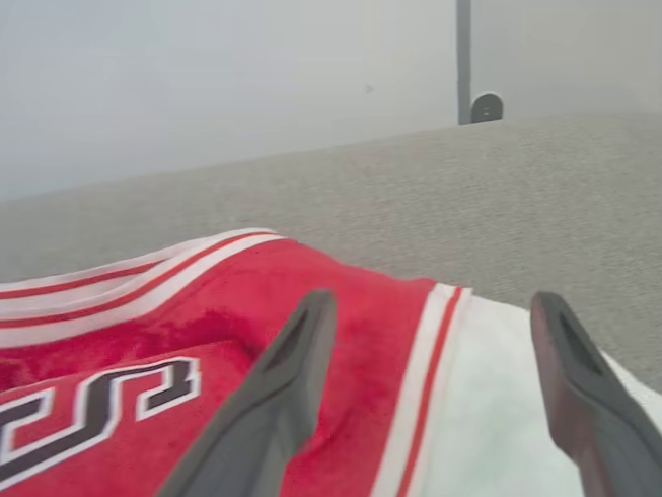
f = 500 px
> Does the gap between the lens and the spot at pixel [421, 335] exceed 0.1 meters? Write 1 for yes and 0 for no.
1
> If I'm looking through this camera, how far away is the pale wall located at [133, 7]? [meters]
0.474 meters.
